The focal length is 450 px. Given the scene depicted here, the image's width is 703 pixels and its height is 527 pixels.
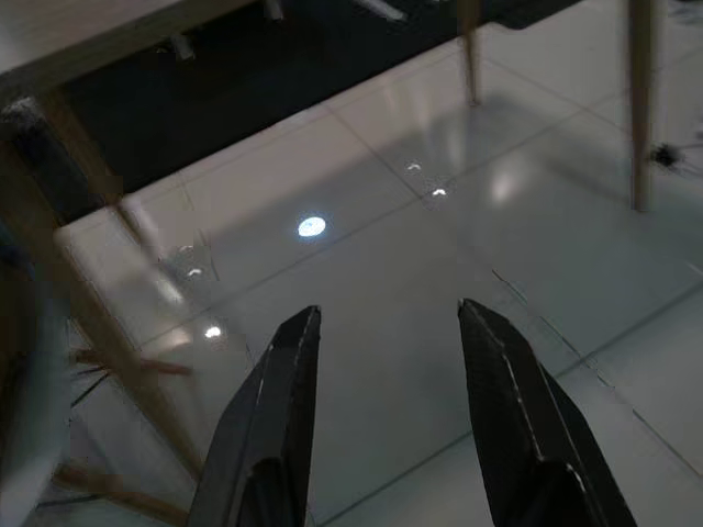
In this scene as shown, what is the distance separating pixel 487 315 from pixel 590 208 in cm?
98.0

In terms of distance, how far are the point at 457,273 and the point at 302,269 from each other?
350 mm

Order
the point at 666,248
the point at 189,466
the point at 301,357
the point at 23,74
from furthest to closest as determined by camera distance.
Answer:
the point at 666,248, the point at 189,466, the point at 23,74, the point at 301,357

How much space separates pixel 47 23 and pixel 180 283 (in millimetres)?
771

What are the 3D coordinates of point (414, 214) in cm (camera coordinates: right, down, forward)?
(13.5, -11.1, 105.9)

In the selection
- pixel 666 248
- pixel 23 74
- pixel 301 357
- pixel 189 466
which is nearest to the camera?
pixel 301 357

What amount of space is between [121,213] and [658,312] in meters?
1.154

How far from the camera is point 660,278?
831mm

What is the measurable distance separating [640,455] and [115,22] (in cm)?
83.7

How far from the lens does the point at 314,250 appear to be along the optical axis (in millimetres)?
1067

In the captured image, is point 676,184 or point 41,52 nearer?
point 41,52

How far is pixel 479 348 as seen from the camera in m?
0.091

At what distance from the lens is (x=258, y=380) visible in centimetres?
8.1

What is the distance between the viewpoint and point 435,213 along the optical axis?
1.044m

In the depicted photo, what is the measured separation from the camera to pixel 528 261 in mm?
902

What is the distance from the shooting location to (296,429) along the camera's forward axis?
75mm

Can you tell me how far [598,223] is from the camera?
36.29 inches

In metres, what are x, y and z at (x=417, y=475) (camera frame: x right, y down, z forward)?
(0.099, 0.350, 0.733)

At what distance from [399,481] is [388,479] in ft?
0.060

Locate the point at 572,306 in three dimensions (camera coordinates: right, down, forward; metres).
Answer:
(0.397, 0.083, 0.829)

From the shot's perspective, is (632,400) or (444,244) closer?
(632,400)

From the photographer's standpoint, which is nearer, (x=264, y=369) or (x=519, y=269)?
(x=264, y=369)

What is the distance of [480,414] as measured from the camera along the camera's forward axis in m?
0.090
